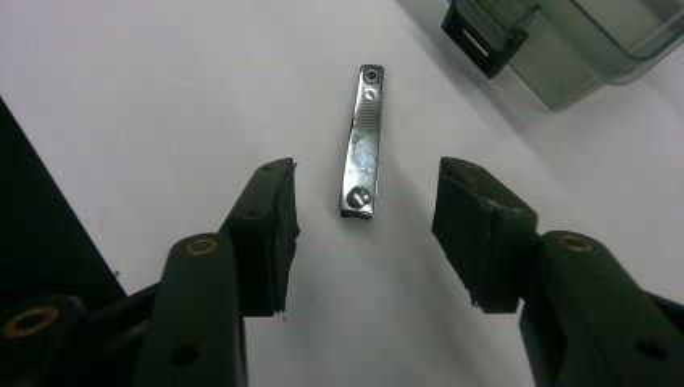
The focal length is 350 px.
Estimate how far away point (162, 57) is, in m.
0.142
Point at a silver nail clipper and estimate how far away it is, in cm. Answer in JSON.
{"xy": [360, 145], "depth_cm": 12.2}
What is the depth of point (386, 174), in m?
0.129
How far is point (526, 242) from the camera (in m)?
0.073
